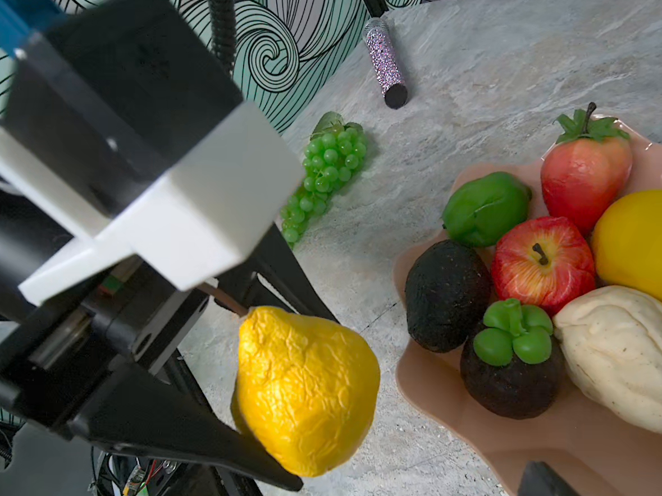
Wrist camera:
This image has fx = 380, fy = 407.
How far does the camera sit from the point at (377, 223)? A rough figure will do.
Approximately 45 centimeters

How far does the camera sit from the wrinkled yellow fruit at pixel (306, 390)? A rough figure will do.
Approximately 13 centimeters

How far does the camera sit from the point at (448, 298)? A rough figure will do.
Approximately 24 centimeters

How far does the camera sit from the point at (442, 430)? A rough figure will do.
Approximately 27 centimeters

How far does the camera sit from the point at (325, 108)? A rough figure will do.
Approximately 71 centimeters

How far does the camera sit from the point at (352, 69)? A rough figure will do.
Approximately 73 centimeters

